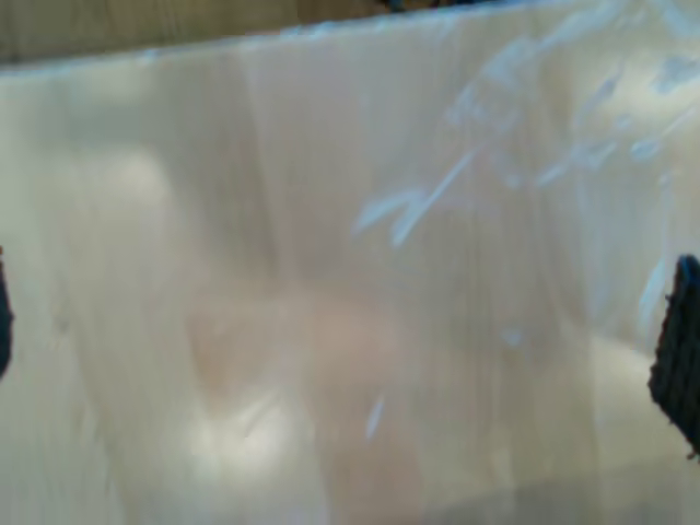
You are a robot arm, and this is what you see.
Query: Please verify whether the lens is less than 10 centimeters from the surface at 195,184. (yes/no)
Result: no
